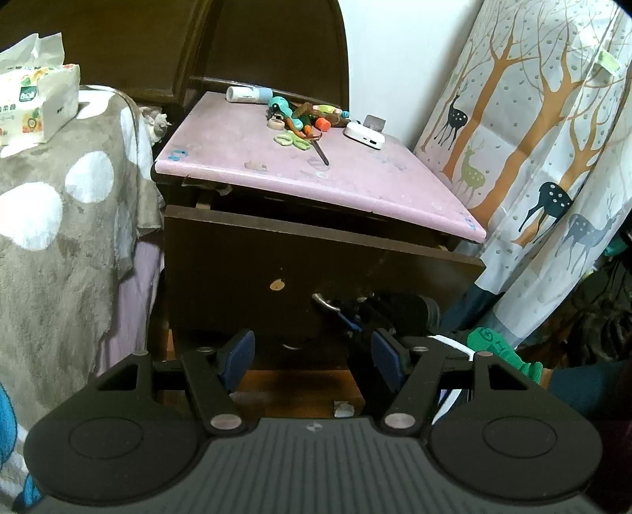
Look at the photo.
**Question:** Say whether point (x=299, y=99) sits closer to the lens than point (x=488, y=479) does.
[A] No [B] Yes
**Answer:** A

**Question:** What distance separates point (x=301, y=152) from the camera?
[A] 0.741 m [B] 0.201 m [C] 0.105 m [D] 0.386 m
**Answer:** D

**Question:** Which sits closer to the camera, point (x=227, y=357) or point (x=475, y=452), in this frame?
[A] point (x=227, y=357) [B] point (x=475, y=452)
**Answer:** B

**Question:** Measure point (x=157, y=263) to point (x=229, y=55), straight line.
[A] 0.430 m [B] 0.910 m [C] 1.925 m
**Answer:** A

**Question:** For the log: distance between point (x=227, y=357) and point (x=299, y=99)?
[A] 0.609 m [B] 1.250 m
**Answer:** A

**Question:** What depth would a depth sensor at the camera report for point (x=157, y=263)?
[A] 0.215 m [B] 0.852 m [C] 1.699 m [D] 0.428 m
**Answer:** D

